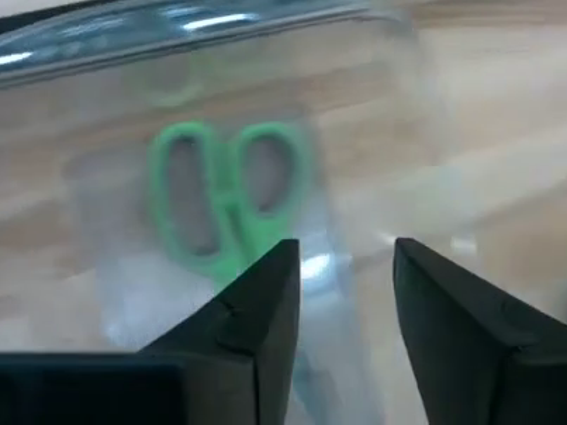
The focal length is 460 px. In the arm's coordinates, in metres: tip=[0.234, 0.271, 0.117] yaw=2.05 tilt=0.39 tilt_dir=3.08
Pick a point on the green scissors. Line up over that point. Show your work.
Green scissors: at (252, 227)
Where the gripper would land: (277, 209)
Error right in the image ≈ -0.013 m
Error up in the image ≈ -0.009 m
Image right, in the arm's axes = (cos(yaw), sin(yaw)) = (cos(2.05), sin(2.05)) = (-0.461, 0.887)
Image up, in the arm's axes = (-sin(yaw), cos(yaw)) = (-0.887, -0.461)
Move = error right · image right + error up · image up = -0.013 · (-0.461, 0.887) + (-0.009) · (-0.887, -0.461) = (0.014, -0.007) m
New position = tip + move = (0.234, 0.271) + (0.014, -0.007) = (0.248, 0.264) m
Distance to move = √(0.014² + (-0.007)²) = 0.016 m
Lined up before the move (within 0.02 m)? 0.016 < 0.02, so yes
